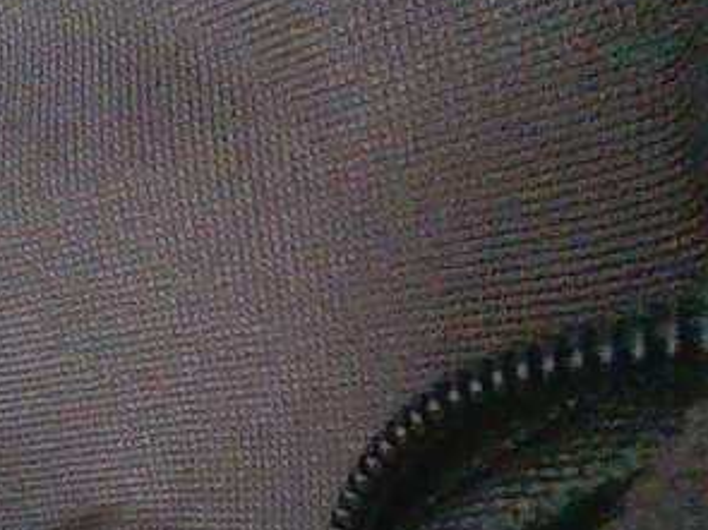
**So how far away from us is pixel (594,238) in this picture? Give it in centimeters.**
About 11.6 cm.

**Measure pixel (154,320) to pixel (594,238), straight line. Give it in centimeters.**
Roughly 6.2 cm.

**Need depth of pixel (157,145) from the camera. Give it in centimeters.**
Pixel (157,145) sits about 13.4 cm away.

